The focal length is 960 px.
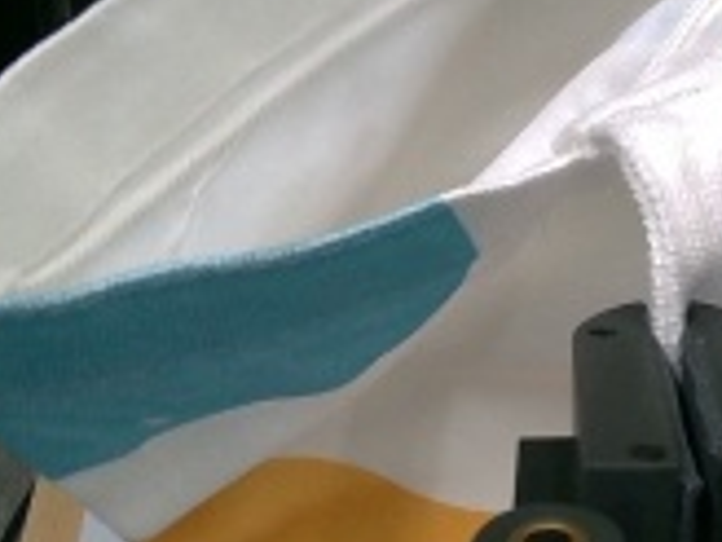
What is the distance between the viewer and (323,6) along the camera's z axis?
0.213 metres

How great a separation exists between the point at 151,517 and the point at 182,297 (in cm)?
6.5

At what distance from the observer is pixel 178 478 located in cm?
17.8

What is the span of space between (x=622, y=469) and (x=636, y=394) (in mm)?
13

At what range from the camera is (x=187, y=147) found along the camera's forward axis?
21.2 cm

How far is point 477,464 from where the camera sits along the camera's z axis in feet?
0.638

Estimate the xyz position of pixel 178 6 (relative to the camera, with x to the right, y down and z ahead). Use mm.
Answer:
(-35, -53, 208)

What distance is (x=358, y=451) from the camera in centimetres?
18.8

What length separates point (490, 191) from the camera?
0.127 meters

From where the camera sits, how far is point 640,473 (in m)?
0.073

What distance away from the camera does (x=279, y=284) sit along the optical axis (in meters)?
0.137

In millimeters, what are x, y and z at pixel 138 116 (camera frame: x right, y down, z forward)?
(-43, -31, 209)

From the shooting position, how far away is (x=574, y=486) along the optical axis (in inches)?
3.25

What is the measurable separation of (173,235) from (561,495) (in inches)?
5.57

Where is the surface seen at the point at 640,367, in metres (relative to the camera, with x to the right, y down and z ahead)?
(0.027, 0.009, 0.091)

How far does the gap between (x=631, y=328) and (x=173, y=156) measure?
129 millimetres

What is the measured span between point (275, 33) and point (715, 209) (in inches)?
5.02

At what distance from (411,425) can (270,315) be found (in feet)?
0.179
